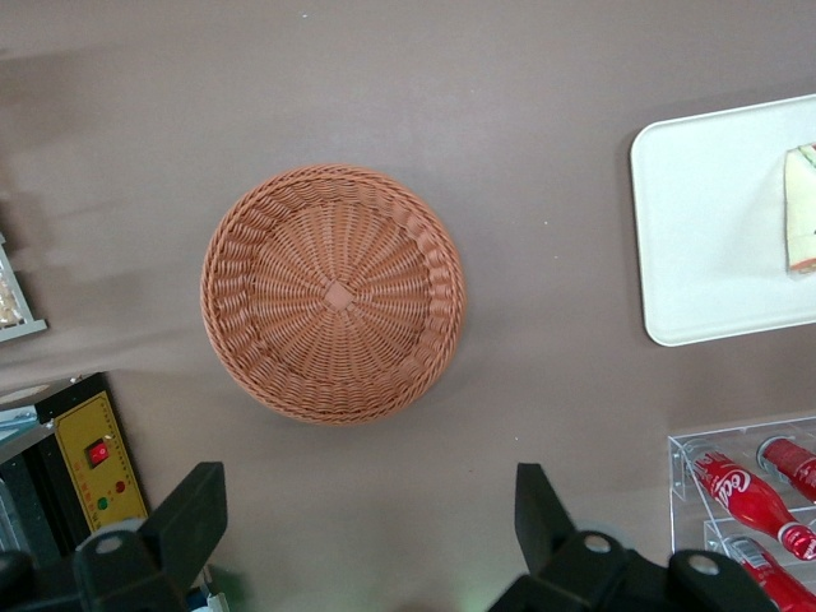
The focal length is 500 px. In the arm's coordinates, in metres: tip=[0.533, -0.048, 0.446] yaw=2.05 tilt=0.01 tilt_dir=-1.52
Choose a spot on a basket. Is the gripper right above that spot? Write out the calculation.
Basket: at (333, 283)
Spot straight below the gripper: (404, 298)
Gap right in the image ≈ -0.083 m
Gap up in the image ≈ 0.020 m
Image right, in the arm's axes = (cos(yaw), sin(yaw)) = (cos(2.05), sin(2.05)) = (-0.461, 0.887)
Image up, in the arm's axes = (-sin(yaw), cos(yaw)) = (-0.887, -0.461)
Move = gap right · image right + gap up · image up = -0.083 · (-0.461, 0.887) + 0.020 · (-0.887, -0.461) = (0.021, -0.083) m
New position = tip + move = (0.533, -0.048) + (0.021, -0.083) = (0.554, -0.131) m
Distance to move = √(0.021² + (-0.083)²) = 0.086 m
Lined up (within 0.02 m)? 0.086 ≥ 0.02, so no
